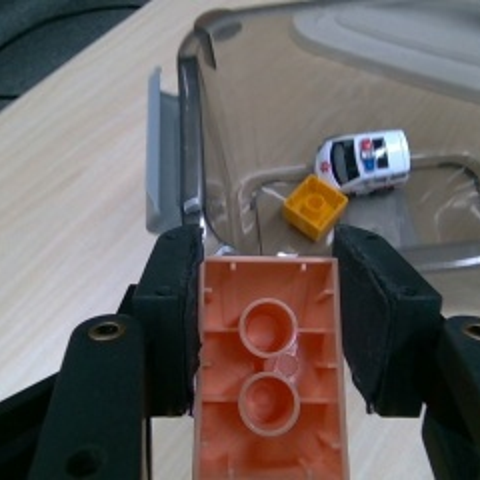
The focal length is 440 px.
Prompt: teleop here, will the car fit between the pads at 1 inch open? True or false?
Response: False

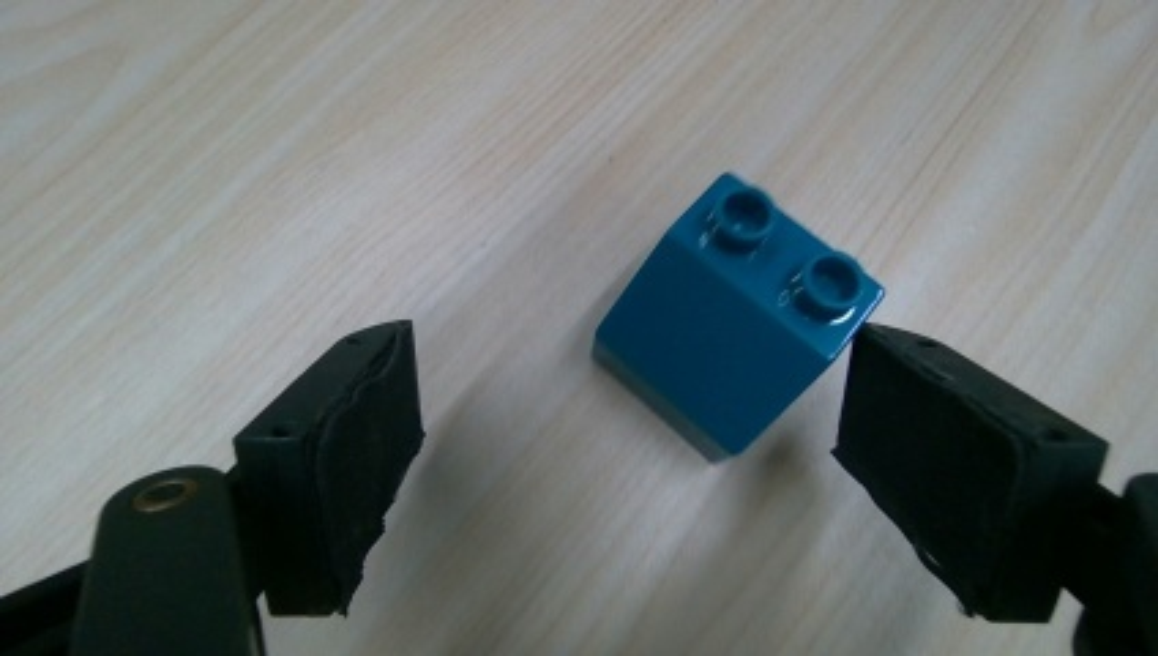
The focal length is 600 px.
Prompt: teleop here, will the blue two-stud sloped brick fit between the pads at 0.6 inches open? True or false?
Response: False

